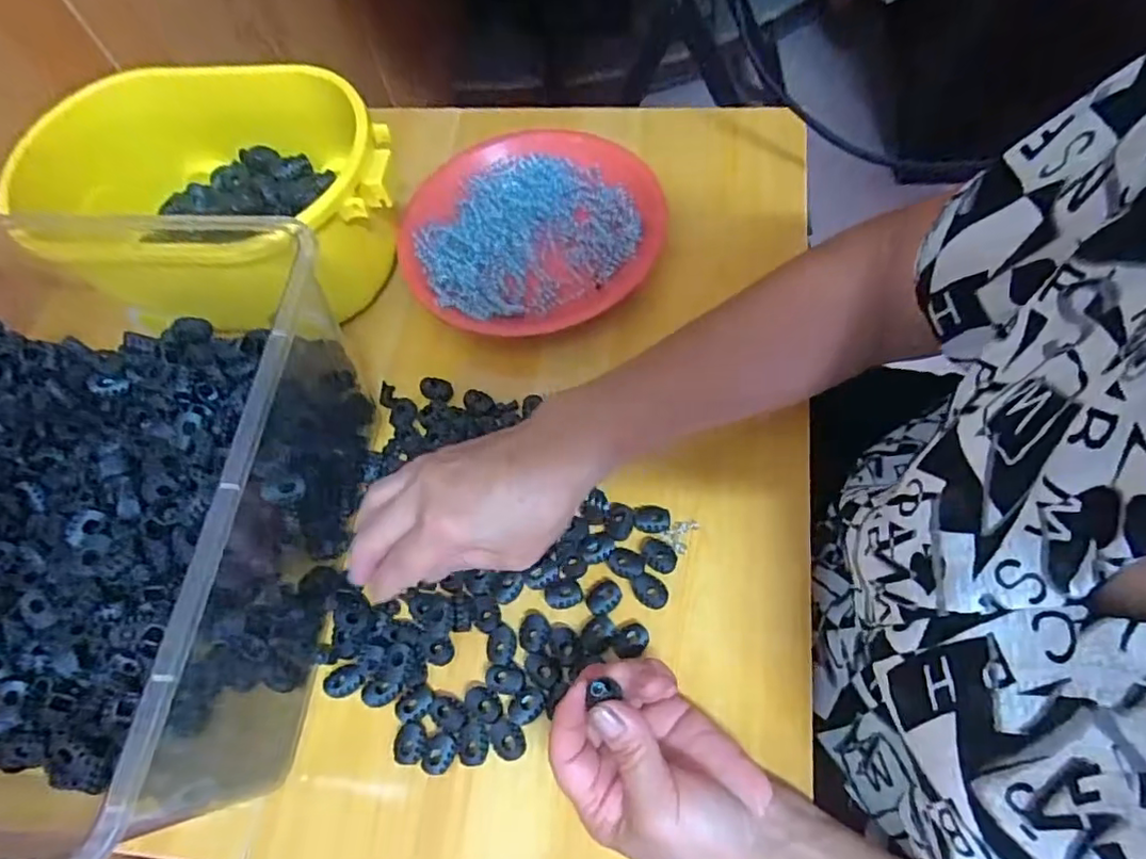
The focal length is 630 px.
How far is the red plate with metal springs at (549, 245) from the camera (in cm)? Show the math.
Opposite edges: (398, 233), (667, 233)
Physical size ≈ 20.1 cm
Size in pixels = 667 − 398 = 269 px
Depth = focal length × physical size ÷ size in pixels = 630 × 20.1 ÷ 269 = 47.1 cm
